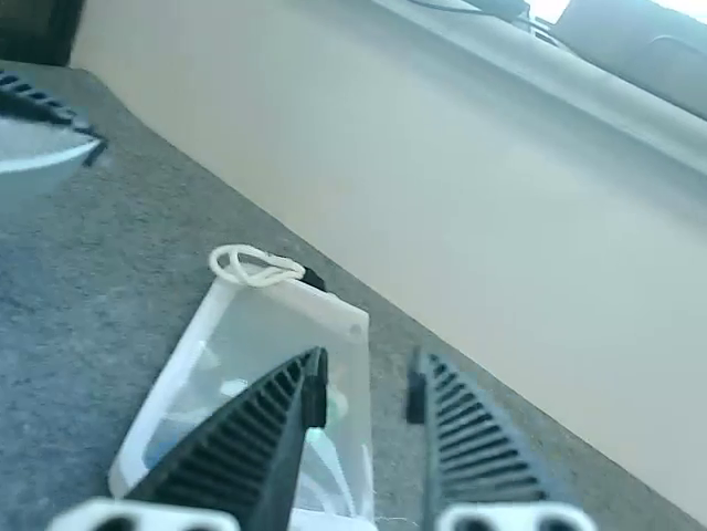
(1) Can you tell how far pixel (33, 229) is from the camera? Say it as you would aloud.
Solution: Thirty-four centimetres.
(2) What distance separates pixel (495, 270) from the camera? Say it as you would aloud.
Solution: Forty-seven centimetres.
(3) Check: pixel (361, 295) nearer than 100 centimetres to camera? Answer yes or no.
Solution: Yes.
